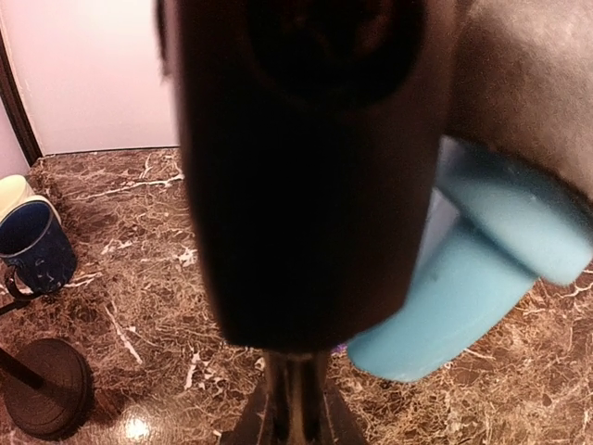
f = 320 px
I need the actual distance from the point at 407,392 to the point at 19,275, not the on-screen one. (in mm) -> 435 millimeters
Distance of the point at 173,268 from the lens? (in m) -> 0.357 meters
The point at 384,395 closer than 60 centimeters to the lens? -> Yes
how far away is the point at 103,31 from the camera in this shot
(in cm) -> 39.5 centimeters
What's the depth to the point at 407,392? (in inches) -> 10.4 inches
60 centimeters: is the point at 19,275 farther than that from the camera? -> No
